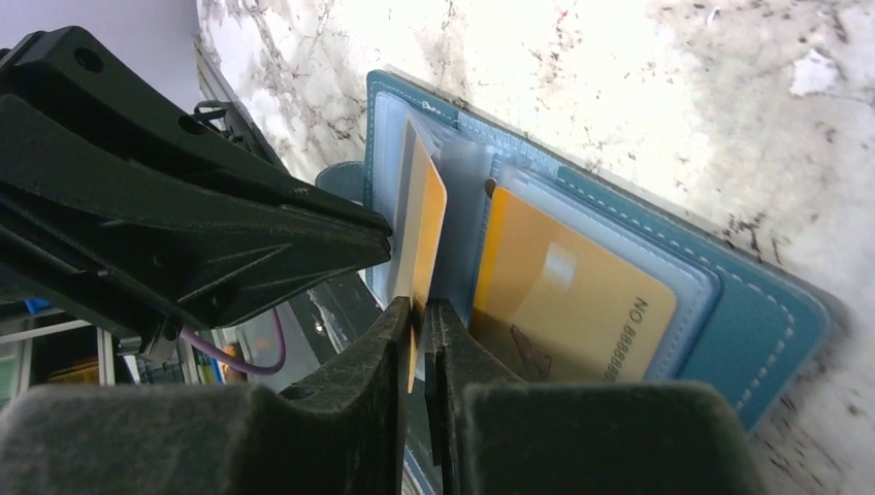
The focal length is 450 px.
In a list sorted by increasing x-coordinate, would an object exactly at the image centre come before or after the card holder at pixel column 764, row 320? Before
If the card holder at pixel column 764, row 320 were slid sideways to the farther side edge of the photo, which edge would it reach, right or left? Left
